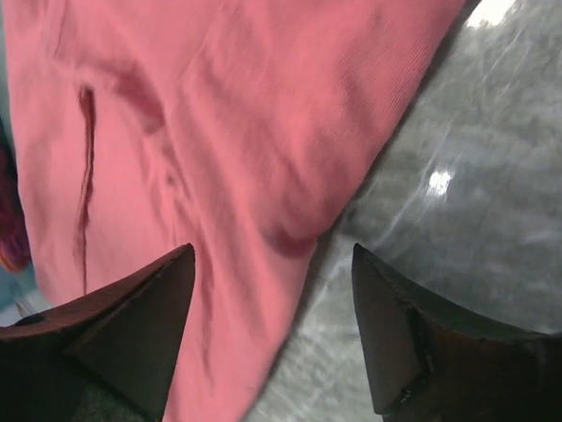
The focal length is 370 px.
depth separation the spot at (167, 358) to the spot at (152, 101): 79 mm
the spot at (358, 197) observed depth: 140 mm
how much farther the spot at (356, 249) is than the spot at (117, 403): 57 mm
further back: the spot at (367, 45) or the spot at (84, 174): the spot at (84, 174)
